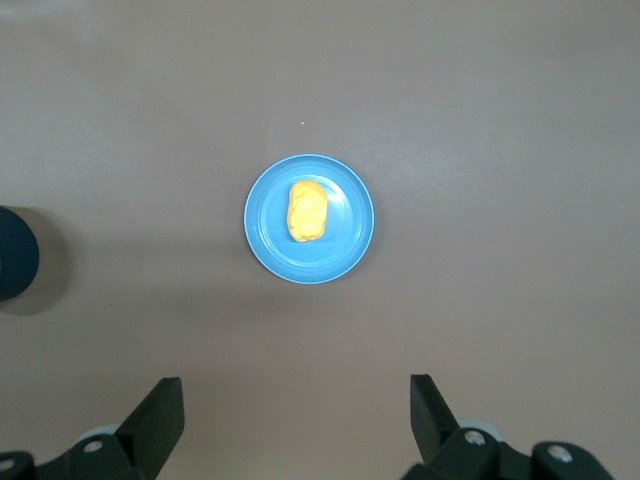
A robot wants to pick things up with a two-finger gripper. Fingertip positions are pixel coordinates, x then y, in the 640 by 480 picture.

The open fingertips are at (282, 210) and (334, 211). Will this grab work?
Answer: Yes

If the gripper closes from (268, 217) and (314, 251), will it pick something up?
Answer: No

